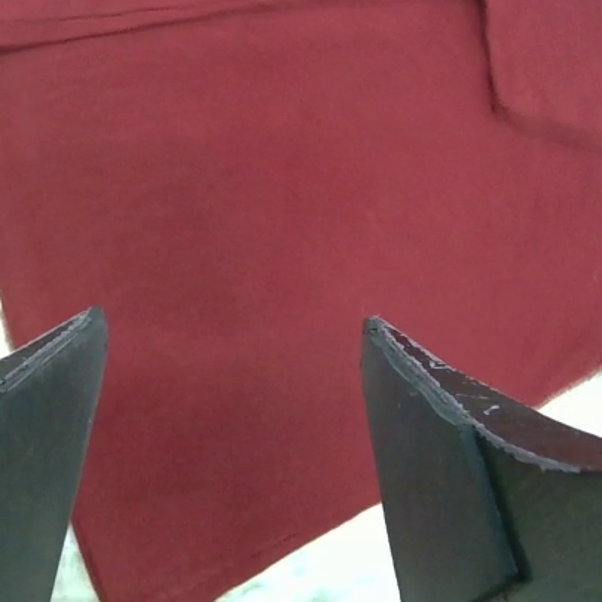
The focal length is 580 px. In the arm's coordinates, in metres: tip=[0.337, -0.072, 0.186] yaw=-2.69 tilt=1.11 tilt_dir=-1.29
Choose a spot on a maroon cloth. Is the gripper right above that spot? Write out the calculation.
Maroon cloth: pixel (251, 125)
Where the gripper would land: (137, 353)
Gap right in the image ~ 0.060 m
Gap up in the image ~ 0.137 m
Image right, in the arm's axes = (cos(yaw), sin(yaw)) = (cos(-2.69), sin(-2.69)) = (-0.900, -0.436)
Image up, in the arm's axes = (-sin(yaw), cos(yaw)) = (0.436, -0.900)
Move = gap right * image right + gap up * image up = 0.060 * (-0.900, -0.436) + 0.137 * (0.436, -0.900) = (0.006, -0.149) m
Goal = tip + move = (0.337, -0.072) + (0.006, -0.149) = (0.343, -0.221) m
Distance to move = sqrt(0.006**2 + (-0.149)**2) = 0.149 m
Lined up (within 0.02 m)? 0.149 >= 0.02, so no
